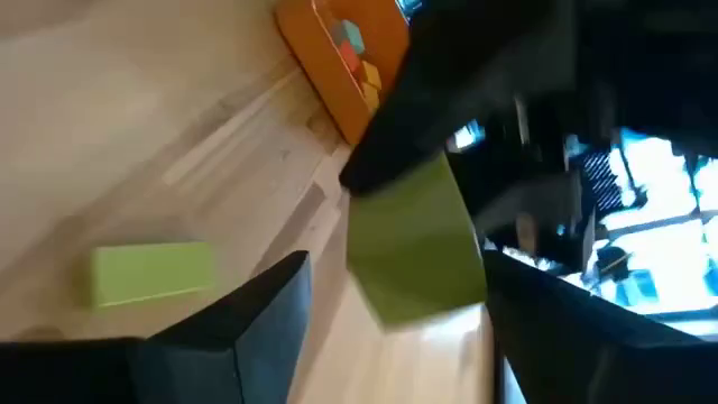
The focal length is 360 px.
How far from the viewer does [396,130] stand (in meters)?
0.105

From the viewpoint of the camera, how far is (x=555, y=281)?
0.271ft

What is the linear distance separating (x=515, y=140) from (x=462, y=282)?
8.3 centimetres

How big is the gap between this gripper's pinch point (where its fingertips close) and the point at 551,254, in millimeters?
106

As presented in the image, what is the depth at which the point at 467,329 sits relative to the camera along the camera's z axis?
0.502 metres

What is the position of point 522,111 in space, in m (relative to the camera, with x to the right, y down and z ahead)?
(0.063, -0.037, 0.146)

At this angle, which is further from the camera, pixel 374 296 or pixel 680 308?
pixel 680 308

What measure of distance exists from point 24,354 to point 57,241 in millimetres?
179

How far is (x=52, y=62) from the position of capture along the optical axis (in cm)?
19.5

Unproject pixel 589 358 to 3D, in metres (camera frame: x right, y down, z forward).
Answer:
(0.038, 0.027, 0.062)

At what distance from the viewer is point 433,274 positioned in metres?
0.096

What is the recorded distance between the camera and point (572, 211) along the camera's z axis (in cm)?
15.3

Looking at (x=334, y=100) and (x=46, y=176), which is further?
(x=334, y=100)

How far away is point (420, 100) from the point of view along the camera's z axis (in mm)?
107

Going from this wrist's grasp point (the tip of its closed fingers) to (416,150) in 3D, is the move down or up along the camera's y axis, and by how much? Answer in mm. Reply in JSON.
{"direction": "up", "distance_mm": 33}

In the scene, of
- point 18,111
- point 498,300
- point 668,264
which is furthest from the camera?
point 668,264

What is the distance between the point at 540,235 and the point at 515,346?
0.108 meters

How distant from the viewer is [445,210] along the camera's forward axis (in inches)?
3.78

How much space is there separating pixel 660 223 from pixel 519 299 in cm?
336.9

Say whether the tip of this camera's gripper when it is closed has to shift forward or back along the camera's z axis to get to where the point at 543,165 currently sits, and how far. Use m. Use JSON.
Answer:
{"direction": "forward", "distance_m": 0.030}

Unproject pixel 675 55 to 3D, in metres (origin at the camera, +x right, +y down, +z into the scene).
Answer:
(0.103, -0.049, 0.120)

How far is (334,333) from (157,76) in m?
0.231

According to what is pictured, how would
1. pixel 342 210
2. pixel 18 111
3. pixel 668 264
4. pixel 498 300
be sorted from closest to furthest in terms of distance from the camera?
pixel 498 300, pixel 18 111, pixel 342 210, pixel 668 264

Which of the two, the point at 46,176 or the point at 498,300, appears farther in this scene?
the point at 46,176

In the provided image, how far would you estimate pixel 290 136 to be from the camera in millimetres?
330

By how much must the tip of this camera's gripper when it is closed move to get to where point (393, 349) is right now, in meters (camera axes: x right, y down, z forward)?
(0.016, 0.125, 0.248)

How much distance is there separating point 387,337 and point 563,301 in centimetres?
30.5
